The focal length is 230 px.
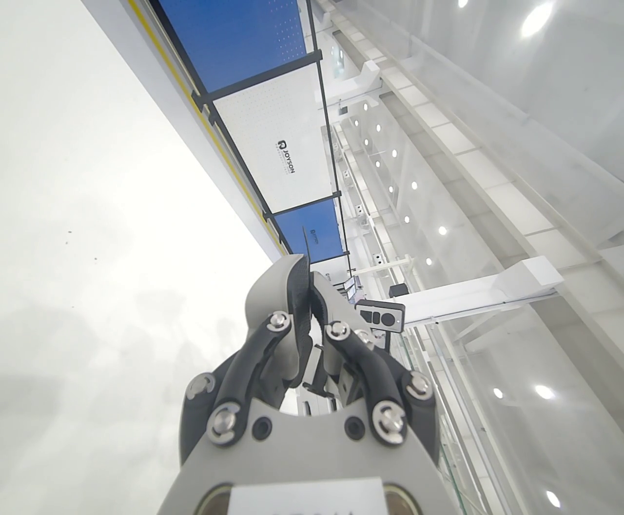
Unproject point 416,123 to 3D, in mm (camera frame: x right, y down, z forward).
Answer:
(2571, -3598, 5272)

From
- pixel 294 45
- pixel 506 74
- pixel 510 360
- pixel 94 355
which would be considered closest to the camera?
pixel 94 355

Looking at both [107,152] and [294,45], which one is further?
[294,45]

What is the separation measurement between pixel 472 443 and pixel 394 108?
8.062 metres

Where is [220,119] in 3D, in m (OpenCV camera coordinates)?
(-0.779, -1.326, 1.894)

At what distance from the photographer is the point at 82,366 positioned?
179 mm

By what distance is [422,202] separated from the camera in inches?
209.08

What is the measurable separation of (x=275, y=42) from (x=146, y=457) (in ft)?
7.443

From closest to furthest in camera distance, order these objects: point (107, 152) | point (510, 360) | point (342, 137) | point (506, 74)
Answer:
1. point (107, 152)
2. point (506, 74)
3. point (510, 360)
4. point (342, 137)

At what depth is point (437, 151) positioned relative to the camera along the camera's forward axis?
16.145 feet

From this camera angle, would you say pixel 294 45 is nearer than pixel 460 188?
Yes

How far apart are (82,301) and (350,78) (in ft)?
26.845

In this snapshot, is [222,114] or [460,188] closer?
[222,114]

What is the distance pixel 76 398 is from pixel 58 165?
8.03 inches

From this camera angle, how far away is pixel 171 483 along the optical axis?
8.76 inches

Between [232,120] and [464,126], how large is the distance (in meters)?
4.580

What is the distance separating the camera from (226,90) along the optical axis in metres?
1.744

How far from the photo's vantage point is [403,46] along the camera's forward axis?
492.9 cm

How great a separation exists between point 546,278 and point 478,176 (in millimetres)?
2077

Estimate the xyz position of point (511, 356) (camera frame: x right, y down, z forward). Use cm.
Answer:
(355.4, 146.9, 380.8)

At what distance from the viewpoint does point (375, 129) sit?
21.237 ft

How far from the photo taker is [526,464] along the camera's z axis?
12.059 feet

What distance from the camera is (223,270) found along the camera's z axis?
439mm
